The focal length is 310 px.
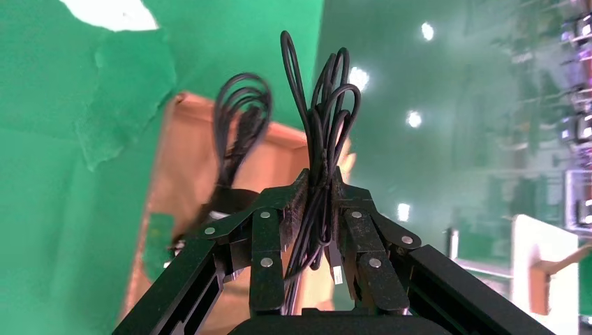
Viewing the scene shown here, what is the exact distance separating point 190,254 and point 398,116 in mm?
1537

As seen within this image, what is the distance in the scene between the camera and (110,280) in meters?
0.268

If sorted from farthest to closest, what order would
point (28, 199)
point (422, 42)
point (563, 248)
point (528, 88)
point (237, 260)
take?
point (528, 88), point (422, 42), point (563, 248), point (28, 199), point (237, 260)

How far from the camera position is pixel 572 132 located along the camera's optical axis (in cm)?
304.3

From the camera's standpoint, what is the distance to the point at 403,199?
1587 mm

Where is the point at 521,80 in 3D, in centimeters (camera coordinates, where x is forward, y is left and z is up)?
(245.1, -181.5, 73.5)

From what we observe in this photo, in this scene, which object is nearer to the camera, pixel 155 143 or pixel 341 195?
pixel 341 195

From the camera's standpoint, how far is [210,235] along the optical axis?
9.9 centimetres

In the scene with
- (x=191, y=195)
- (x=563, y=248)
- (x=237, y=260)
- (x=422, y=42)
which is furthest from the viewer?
(x=422, y=42)

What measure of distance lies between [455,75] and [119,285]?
2035mm

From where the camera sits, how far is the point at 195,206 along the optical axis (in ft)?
1.022

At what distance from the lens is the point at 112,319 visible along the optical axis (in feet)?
0.885

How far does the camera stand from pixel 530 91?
253.4 centimetres

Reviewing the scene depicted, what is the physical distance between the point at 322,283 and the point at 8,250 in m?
0.319

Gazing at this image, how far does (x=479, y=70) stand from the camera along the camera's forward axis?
2.022m

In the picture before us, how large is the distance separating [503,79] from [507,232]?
3.784 ft

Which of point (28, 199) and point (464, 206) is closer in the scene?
point (28, 199)

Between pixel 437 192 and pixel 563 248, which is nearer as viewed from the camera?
pixel 563 248

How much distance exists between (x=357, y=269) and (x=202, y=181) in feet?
0.843

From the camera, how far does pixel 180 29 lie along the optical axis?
0.305 m

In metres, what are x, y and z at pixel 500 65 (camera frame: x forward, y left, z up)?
(2.215, -1.485, 0.771)

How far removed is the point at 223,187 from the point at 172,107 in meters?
0.087

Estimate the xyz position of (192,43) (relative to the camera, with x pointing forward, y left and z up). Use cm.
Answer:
(31.2, 10.9, 13.1)
